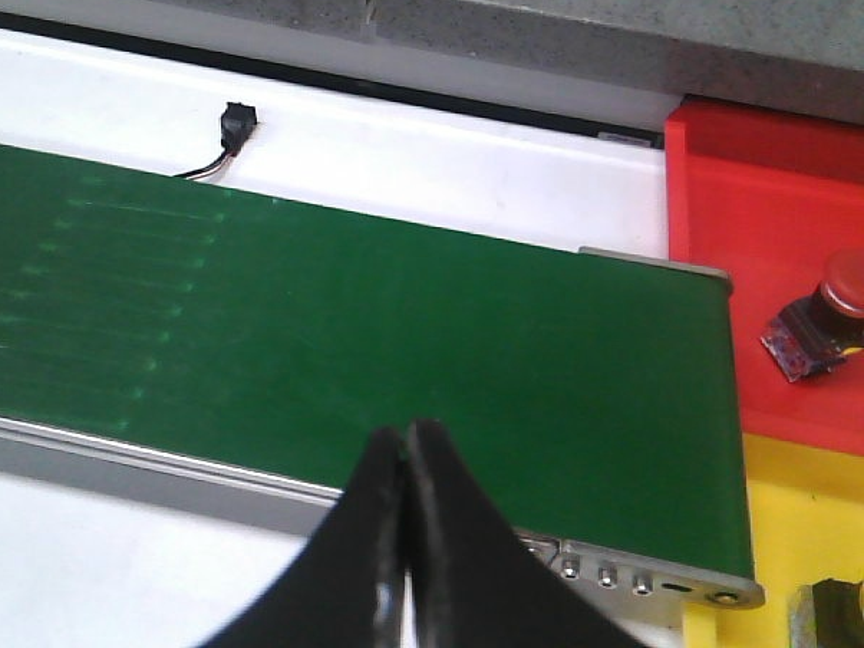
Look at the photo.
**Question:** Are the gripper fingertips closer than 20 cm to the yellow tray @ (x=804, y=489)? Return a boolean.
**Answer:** False

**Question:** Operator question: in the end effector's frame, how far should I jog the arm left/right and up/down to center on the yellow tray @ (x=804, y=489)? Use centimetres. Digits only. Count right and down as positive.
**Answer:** (20.3, 15.5)

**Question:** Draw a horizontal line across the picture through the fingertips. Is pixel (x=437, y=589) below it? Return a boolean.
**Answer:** True

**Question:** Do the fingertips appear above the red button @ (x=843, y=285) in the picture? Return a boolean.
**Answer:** False

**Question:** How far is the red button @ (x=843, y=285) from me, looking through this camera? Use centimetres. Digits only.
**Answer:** 35.5

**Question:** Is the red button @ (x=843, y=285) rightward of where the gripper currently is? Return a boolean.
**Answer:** True

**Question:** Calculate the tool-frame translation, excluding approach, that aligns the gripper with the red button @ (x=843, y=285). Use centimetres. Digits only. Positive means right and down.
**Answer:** (21.6, 5.3)

